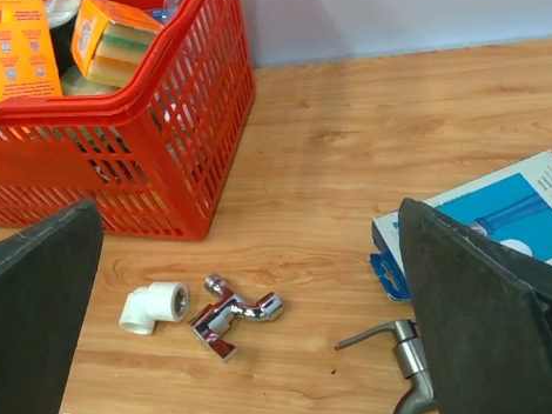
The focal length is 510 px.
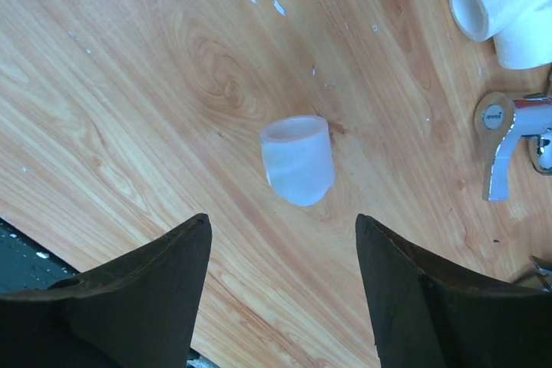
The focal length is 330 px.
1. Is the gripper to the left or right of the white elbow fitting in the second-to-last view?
right
